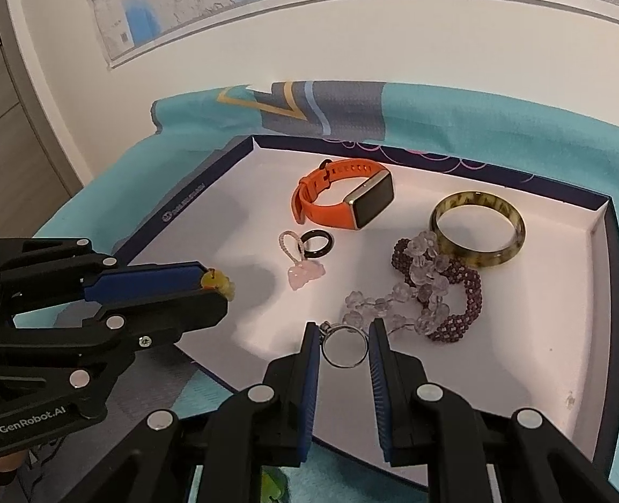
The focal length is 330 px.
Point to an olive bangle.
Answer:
(478, 227)

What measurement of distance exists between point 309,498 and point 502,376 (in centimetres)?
10.2

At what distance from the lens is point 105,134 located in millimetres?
797

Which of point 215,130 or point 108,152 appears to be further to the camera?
point 108,152

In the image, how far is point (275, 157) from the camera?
0.288 m

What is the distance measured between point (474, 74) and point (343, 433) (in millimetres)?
288

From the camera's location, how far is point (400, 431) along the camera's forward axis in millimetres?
67

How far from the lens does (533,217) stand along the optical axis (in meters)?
0.179

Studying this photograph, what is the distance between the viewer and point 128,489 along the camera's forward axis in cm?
5.0

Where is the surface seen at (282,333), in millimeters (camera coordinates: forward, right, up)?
(172, -15, -43)

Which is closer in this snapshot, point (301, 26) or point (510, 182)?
point (510, 182)

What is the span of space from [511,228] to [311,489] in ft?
0.615

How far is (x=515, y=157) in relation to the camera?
0.776 feet

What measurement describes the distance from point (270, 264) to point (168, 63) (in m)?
0.448

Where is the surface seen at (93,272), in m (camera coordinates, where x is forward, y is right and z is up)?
(0.130, -0.101, -0.009)

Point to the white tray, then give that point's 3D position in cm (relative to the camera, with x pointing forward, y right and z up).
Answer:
[601, 341], at (10.8, 14.0, -4.5)

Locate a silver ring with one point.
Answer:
(343, 348)

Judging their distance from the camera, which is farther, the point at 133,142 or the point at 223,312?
the point at 133,142

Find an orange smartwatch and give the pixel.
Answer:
(340, 199)

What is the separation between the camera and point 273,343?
0.169 metres

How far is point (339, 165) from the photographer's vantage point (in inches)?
9.66
